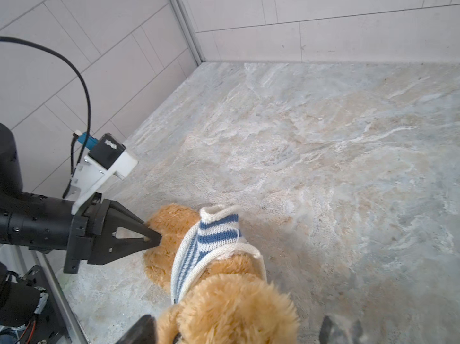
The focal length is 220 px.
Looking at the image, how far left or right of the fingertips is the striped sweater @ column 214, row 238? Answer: 1.8 cm left
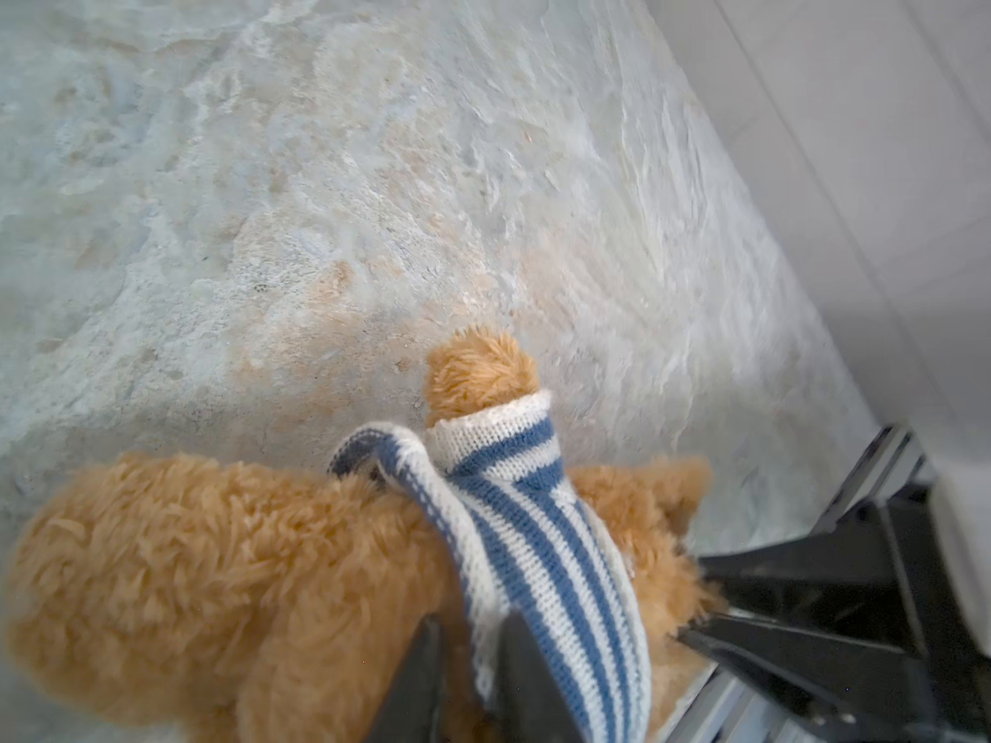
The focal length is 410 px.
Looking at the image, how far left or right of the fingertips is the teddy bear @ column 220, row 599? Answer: 6.0 cm left
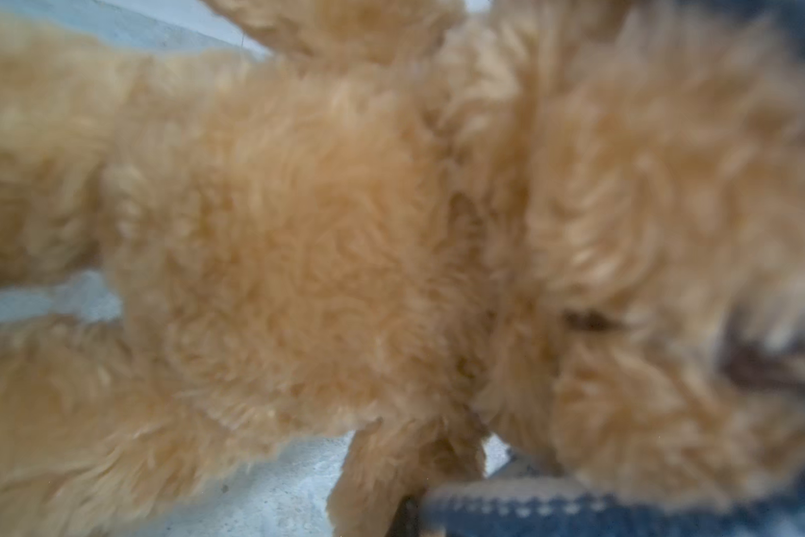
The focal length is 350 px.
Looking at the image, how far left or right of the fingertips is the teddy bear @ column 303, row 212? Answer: 2.5 cm left
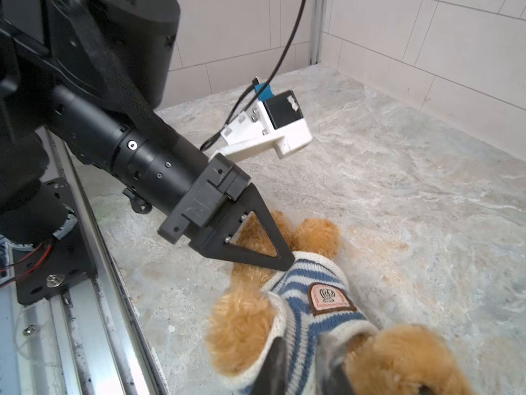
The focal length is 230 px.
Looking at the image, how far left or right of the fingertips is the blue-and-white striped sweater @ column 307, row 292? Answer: 1.0 cm right
